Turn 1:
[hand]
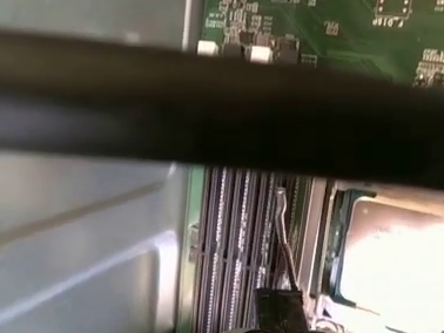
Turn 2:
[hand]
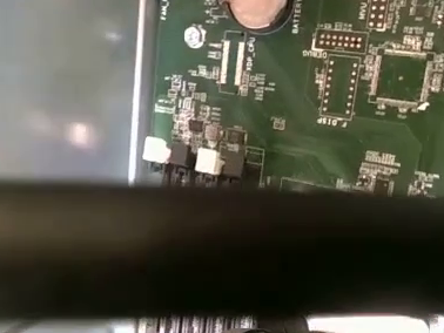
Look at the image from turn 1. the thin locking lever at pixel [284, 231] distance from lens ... 17.6 centimeters
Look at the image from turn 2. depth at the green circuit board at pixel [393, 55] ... 14.1 centimeters
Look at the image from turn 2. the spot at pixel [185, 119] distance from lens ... 17.5 centimeters
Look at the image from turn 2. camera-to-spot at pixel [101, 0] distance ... 15.0 centimeters
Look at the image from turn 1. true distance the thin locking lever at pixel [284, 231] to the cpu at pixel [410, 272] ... 4.7 centimeters
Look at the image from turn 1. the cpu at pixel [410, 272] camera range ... 15.0 centimeters
